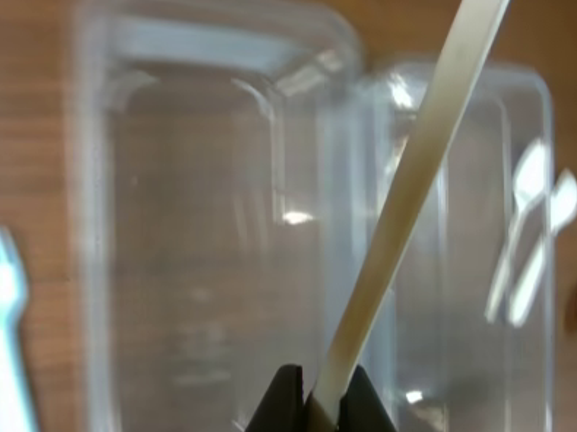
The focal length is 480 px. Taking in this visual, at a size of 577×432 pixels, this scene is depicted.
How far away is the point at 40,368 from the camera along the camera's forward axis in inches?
11.29

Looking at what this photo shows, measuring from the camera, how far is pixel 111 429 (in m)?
0.302

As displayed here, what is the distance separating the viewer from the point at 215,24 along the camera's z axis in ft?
1.031

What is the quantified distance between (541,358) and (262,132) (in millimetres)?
343

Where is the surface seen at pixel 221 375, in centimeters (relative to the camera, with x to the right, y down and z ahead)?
(-4.5, 10.9, 32.5)

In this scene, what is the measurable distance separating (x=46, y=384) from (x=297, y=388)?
0.862 feet

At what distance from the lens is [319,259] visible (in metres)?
0.347

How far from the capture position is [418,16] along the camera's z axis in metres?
0.370

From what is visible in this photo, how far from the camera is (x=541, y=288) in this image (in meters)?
0.432

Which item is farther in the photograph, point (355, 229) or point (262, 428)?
point (355, 229)

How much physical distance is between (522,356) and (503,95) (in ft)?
0.793

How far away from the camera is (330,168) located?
1.140 feet

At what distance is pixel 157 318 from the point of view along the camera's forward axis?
1.014 ft

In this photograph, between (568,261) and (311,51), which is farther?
(568,261)

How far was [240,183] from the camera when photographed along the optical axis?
0.324 meters

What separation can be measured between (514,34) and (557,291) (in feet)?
0.804

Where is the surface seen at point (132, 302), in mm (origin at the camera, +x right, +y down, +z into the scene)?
(-97, 54, 303)

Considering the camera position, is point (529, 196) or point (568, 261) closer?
point (529, 196)

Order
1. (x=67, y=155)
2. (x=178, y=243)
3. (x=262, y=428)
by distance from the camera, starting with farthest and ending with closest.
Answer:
1. (x=178, y=243)
2. (x=67, y=155)
3. (x=262, y=428)

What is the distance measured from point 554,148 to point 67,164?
0.408 meters

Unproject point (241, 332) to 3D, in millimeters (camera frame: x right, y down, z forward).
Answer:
(-31, 80, 329)

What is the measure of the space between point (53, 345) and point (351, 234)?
0.207 m

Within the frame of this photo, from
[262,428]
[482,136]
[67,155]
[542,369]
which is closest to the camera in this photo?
[262,428]
